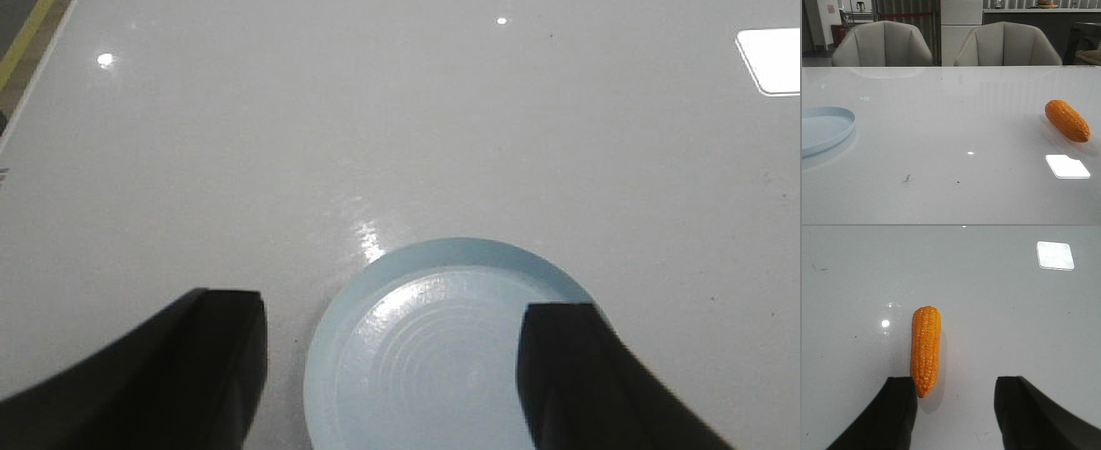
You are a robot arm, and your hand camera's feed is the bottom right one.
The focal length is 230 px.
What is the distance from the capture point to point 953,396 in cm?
33.3

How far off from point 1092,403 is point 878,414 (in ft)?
1.16

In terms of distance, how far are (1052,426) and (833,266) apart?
0.46 meters

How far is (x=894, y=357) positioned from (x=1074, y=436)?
31.2 cm

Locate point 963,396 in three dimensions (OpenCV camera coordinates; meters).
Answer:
(0.019, 0.093, 0.333)

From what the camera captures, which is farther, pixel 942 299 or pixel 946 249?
pixel 946 249

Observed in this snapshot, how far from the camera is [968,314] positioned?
0.40m

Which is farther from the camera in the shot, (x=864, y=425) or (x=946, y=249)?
(x=946, y=249)

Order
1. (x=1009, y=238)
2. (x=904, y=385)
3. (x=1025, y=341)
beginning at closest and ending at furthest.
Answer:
(x=904, y=385)
(x=1025, y=341)
(x=1009, y=238)

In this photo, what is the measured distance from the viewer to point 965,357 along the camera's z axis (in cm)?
36.2

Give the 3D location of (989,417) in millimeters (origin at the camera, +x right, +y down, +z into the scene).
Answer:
(54, 119, 322)

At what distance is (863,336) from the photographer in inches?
14.52

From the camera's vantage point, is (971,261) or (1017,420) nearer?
(1017,420)

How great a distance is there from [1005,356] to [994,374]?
38 mm

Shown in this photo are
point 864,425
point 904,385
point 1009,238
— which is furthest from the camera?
point 1009,238

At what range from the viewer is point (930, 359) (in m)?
0.32

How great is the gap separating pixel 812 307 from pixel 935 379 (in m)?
0.24

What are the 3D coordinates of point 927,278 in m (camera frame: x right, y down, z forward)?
(-0.042, -0.103, 0.435)

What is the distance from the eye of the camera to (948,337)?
0.38 metres

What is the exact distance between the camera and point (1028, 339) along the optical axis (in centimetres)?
38.5

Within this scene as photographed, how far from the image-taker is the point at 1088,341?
0.39 metres

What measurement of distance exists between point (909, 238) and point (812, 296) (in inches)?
8.65

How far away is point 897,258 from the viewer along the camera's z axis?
0.45 metres
